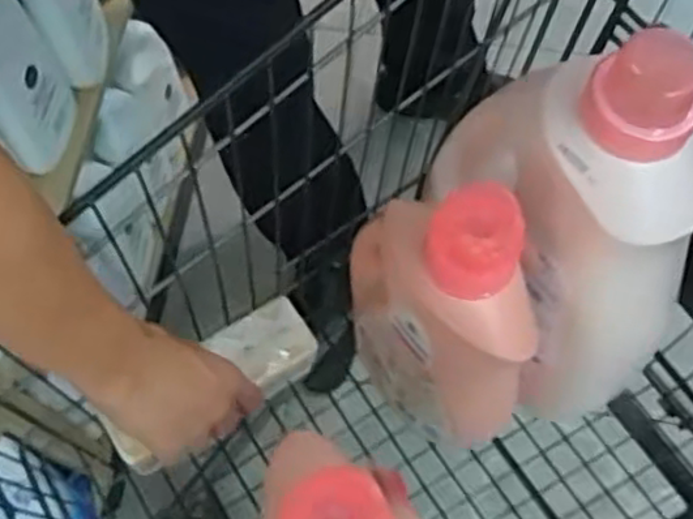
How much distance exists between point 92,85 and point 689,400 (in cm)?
66.4

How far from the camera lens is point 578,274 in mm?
559

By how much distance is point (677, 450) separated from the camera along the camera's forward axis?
0.753 metres

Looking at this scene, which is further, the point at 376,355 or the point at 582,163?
the point at 376,355

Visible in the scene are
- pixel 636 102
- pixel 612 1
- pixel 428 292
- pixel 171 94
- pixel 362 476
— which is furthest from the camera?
pixel 171 94

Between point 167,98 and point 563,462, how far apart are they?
71.1cm

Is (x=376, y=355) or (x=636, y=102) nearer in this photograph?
(x=636, y=102)

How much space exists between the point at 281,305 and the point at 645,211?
11.84 inches

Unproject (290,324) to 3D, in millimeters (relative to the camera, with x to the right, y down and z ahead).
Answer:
(-45, 52, 685)

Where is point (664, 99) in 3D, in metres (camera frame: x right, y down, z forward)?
(0.181, -0.091, 0.477)

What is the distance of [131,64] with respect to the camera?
1042mm

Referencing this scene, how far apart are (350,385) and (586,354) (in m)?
0.235

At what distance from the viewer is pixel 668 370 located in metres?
0.733

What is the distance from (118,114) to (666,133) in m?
0.720

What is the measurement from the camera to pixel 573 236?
1.809 ft

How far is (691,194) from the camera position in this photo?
516 mm

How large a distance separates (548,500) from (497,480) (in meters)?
0.045

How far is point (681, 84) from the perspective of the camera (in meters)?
0.470

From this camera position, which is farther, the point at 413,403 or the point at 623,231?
the point at 413,403

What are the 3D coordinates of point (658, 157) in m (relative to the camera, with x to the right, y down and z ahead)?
(0.182, -0.060, 0.493)

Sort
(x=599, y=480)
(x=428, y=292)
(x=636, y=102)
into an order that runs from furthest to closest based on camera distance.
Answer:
(x=599, y=480), (x=428, y=292), (x=636, y=102)

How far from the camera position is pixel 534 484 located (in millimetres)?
728

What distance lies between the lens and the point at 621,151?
49.8cm
